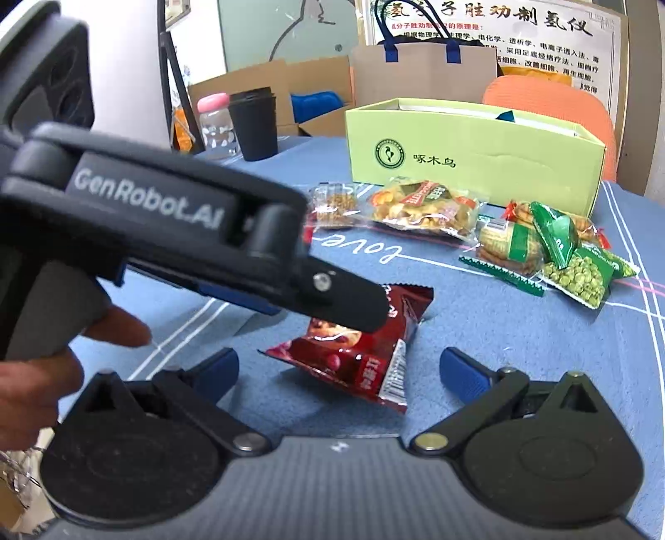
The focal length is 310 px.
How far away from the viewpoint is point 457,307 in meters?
0.187

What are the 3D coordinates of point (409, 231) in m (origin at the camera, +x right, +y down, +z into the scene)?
(0.058, -0.039, 0.261)

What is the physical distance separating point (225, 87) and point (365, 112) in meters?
0.521

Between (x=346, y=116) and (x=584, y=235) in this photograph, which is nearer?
(x=584, y=235)

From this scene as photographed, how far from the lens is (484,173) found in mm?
276

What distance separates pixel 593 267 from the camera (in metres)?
0.163

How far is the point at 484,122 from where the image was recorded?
0.806 feet

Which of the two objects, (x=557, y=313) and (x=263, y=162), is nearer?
(x=557, y=313)

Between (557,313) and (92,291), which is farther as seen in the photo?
(557,313)

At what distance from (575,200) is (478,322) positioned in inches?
7.36

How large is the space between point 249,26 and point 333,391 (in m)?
1.666

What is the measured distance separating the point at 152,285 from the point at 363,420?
0.704 feet

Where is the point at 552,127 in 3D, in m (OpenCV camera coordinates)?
(0.286, -0.203, 0.313)

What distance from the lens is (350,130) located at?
1.070ft

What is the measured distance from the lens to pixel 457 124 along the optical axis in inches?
10.29

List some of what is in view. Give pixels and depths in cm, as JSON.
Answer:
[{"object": "black cup", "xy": [254, 124], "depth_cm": 46.1}, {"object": "pink-lidded jar", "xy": [214, 124], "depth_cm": 51.1}, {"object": "orange chair", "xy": [549, 99], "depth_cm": 50.7}]

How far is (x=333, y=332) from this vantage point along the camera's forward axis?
145mm

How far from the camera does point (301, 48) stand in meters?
1.085
